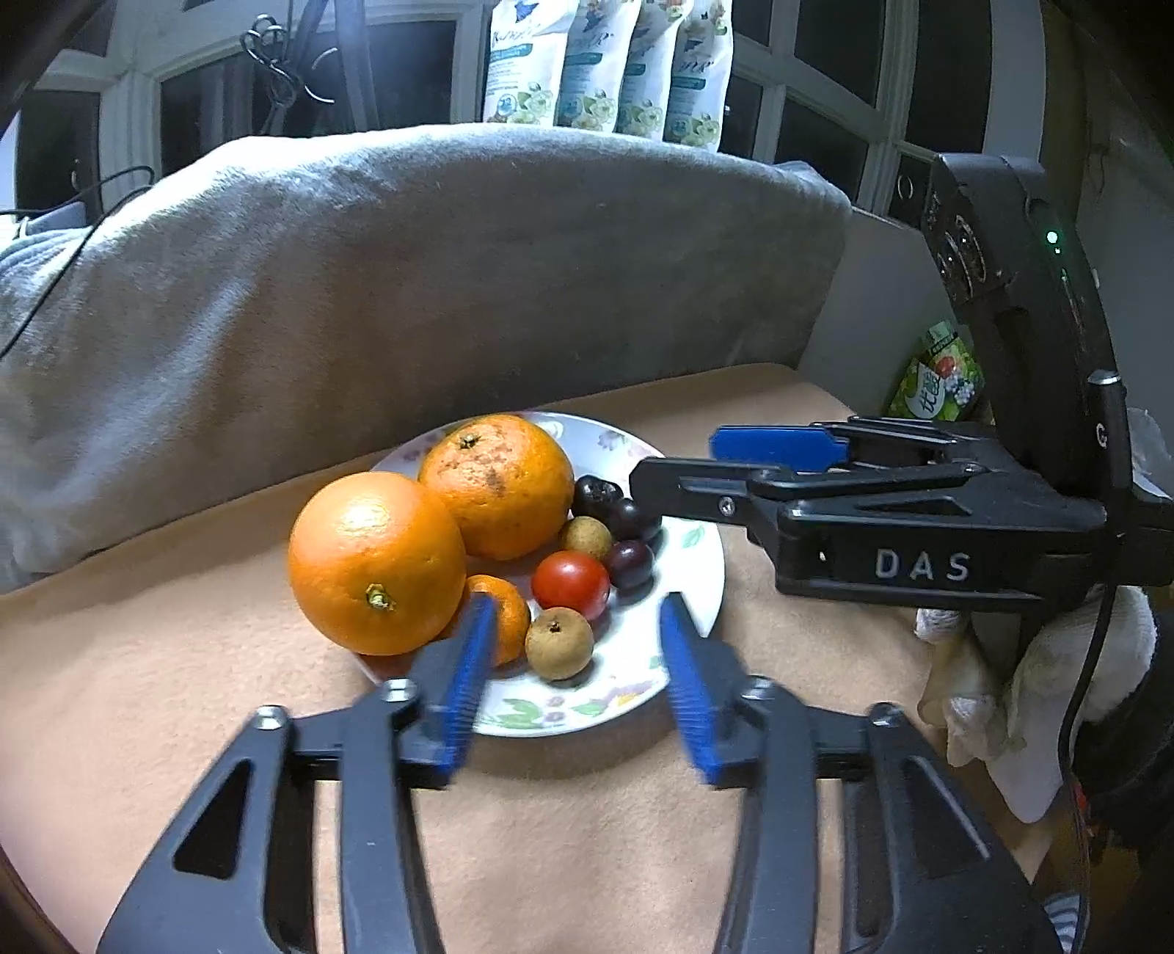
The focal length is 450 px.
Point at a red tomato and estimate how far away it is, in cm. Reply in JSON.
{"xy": [572, 581], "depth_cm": 17.9}
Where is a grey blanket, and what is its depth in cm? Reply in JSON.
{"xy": [299, 306], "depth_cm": 16.1}
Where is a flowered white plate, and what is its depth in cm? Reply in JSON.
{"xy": [625, 674], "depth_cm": 15.8}
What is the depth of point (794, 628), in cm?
19.8
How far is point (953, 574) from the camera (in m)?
0.07
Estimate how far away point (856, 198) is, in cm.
125.3
